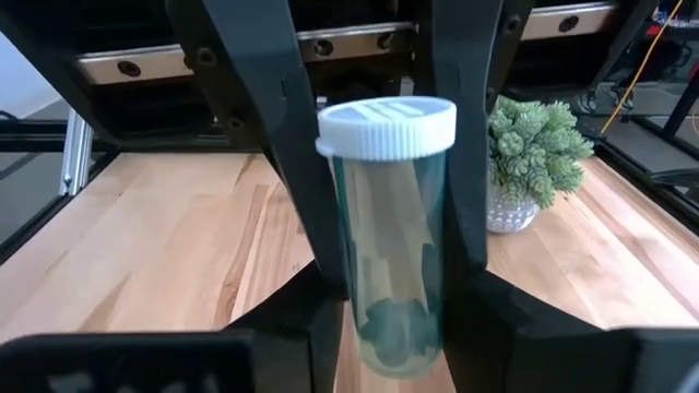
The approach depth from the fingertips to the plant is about 21.6 cm.
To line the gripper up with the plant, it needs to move 15.1 cm to the right.
